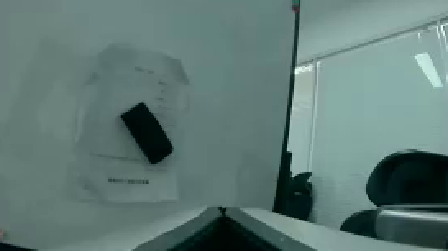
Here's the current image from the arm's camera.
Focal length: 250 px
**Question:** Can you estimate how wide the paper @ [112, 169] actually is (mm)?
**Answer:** about 208 mm

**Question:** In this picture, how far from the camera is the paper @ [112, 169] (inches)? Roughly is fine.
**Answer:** about 17 in

